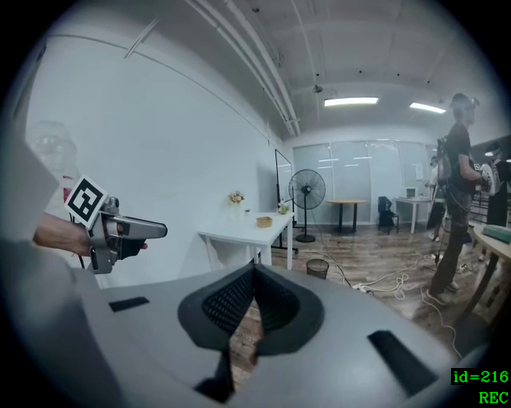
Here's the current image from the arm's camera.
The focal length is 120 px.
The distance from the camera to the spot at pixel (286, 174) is 2.38 metres.
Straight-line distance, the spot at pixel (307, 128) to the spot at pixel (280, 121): 0.85 metres.
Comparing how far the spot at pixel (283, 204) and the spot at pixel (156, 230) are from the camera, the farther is the spot at pixel (283, 204).
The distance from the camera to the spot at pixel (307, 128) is 3.19 metres.
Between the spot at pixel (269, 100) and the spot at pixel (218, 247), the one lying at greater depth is the spot at pixel (269, 100).
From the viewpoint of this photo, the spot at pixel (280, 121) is 3.28 metres away.
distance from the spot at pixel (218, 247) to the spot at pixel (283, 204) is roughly 0.85 metres
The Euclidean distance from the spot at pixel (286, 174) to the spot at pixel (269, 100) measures 2.04 metres.
